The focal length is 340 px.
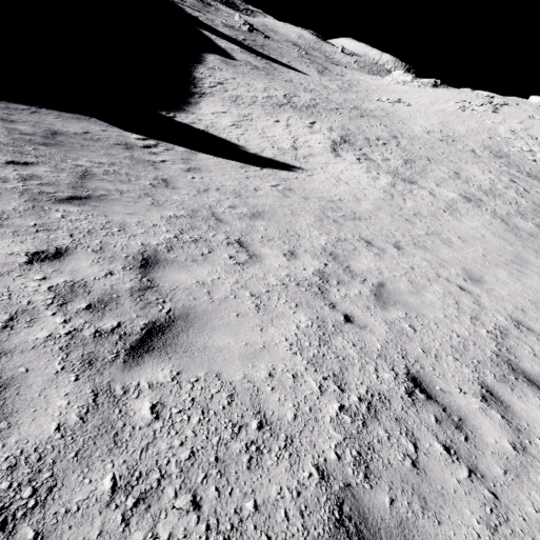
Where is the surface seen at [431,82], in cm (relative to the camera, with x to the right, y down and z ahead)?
(3126, -3628, 6240)

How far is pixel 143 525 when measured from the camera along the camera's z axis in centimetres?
200

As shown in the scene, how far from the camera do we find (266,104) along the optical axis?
1127 inches

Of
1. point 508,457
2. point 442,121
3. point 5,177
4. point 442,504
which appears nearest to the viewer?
point 442,504

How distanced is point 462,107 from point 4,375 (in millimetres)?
58586

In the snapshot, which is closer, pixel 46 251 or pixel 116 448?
pixel 116 448

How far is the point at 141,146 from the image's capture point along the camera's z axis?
42.8ft

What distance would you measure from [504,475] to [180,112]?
22.5 m

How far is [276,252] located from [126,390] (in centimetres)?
460

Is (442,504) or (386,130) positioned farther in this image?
(386,130)

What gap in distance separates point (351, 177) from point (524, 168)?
25.1 m

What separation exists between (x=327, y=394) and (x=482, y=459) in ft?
5.25

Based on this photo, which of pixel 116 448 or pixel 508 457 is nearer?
pixel 116 448

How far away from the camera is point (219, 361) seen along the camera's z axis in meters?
3.42

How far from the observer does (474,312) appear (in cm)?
649

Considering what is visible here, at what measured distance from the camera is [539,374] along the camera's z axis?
4940 millimetres

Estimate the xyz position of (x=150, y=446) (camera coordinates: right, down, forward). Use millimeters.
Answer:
(-824, 1226, 2430)

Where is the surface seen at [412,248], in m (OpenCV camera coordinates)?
(4.22, -0.63, 9.67)

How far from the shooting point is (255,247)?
689 centimetres

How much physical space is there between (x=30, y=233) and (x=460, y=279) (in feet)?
28.6

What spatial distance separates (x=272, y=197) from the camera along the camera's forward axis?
11172 millimetres

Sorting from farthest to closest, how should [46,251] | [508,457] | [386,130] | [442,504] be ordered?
[386,130] > [46,251] > [508,457] > [442,504]

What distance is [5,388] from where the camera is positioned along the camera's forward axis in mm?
2524
